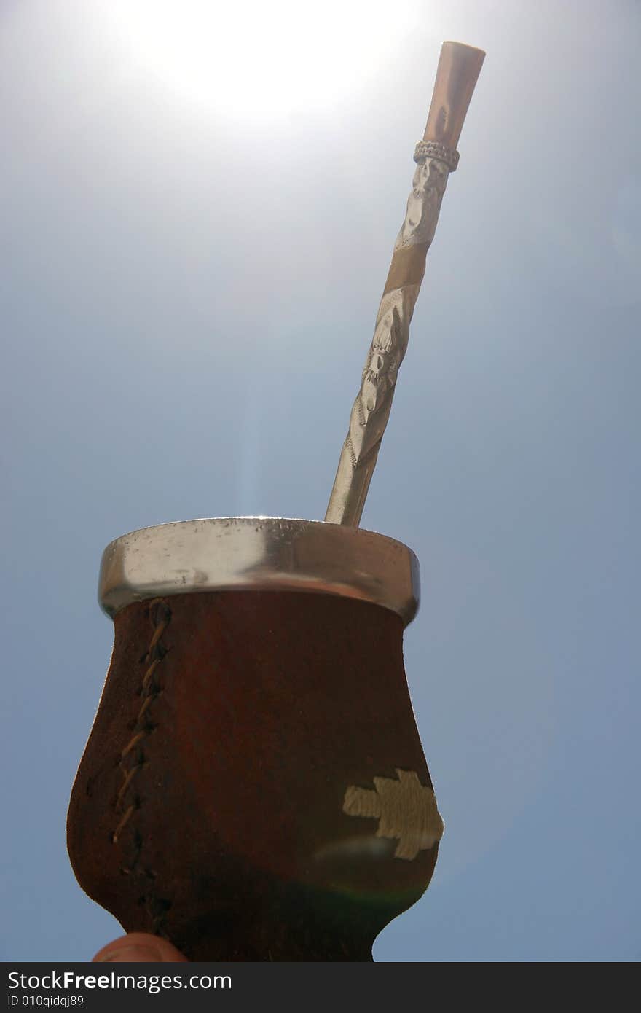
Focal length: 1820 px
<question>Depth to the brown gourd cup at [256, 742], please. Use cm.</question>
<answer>Depth: 37.7 centimeters.</answer>
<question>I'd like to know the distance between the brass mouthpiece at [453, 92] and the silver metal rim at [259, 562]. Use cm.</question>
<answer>It's about 13.7 centimeters.</answer>
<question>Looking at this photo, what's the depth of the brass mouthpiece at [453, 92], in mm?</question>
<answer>I'd estimate 449 millimeters.</answer>
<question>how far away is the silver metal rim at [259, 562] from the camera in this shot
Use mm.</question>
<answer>That's 388 millimeters.</answer>
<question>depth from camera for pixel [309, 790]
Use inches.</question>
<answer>Roughly 14.7 inches from the viewpoint.</answer>
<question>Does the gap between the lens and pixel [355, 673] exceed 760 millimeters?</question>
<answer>no</answer>
